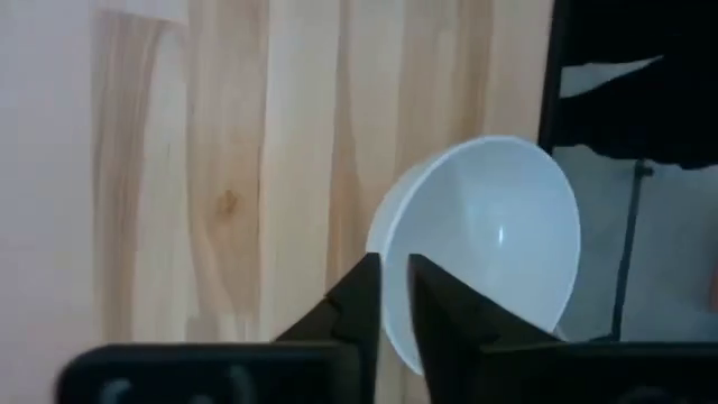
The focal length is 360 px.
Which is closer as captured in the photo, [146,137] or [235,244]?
[146,137]

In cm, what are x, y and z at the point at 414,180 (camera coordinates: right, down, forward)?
(2.7, -1.3, 18.8)

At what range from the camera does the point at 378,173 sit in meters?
0.254

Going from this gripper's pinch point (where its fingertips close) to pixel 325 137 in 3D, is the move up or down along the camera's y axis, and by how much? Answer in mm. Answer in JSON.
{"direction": "up", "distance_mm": 63}

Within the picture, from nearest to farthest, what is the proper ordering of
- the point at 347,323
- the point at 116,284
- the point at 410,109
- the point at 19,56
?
the point at 347,323
the point at 19,56
the point at 116,284
the point at 410,109

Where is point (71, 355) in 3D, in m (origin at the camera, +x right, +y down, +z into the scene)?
(-0.156, 0.080, 0.193)

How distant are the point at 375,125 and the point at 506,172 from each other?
0.091 metres

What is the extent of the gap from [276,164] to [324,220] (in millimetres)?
49

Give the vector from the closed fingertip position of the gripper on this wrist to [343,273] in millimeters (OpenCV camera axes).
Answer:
(-23, 28, 145)

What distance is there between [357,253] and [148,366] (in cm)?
22.4

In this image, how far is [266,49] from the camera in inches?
8.34

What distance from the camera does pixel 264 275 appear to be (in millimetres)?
231

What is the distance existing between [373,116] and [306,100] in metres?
0.047

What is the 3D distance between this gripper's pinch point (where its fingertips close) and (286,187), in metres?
0.136

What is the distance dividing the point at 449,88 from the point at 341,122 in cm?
9.0

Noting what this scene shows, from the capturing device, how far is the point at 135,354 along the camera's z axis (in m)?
0.034

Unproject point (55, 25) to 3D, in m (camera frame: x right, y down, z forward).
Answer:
(-0.145, -0.086, 0.171)

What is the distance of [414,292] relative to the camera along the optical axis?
0.301 ft

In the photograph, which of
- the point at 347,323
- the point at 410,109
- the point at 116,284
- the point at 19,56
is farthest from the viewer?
the point at 410,109

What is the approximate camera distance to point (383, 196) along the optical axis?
0.849 feet

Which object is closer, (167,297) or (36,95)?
(36,95)

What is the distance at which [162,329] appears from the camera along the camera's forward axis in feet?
0.690

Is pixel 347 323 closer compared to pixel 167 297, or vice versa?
pixel 347 323

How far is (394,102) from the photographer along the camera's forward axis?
251mm

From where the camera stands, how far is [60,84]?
0.572 ft

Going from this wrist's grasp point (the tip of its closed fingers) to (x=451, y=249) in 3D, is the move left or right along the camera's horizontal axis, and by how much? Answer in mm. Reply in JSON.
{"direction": "right", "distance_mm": 55}

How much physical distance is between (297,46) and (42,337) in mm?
210
